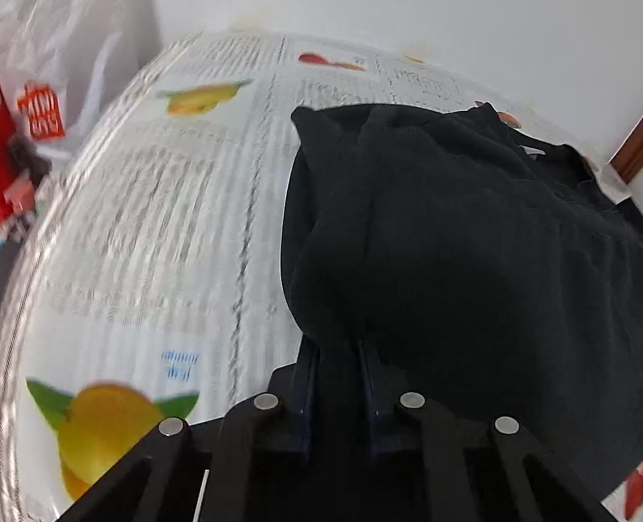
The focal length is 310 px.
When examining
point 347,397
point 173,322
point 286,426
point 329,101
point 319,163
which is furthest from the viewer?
point 329,101

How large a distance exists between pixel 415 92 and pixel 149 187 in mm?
288

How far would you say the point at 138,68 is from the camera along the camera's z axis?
0.334 metres

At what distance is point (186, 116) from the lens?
0.664 ft

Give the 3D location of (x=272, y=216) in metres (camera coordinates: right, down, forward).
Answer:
(-0.026, -0.023, 0.162)

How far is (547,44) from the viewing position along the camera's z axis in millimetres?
301

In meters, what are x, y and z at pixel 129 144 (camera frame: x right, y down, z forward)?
(-0.137, -0.082, 0.177)

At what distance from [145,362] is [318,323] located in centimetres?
7.5

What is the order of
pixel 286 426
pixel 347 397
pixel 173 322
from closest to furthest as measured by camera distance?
1. pixel 286 426
2. pixel 347 397
3. pixel 173 322

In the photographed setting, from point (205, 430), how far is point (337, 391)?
46mm

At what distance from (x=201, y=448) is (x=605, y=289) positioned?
256 millimetres

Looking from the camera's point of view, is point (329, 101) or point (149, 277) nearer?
point (149, 277)

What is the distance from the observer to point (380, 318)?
12.3 centimetres

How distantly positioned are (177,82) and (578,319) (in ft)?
1.225

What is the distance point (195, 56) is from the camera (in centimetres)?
27.1

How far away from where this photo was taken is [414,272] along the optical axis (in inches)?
5.17

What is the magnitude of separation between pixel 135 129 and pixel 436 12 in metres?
0.399

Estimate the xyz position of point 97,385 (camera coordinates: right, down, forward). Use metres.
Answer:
(-0.095, 0.052, 0.098)

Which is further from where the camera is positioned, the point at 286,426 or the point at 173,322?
the point at 173,322

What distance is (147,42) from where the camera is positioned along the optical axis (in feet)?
1.045

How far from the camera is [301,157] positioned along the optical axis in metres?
0.173

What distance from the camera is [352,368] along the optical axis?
0.346ft

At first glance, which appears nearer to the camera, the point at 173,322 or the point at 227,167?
the point at 173,322
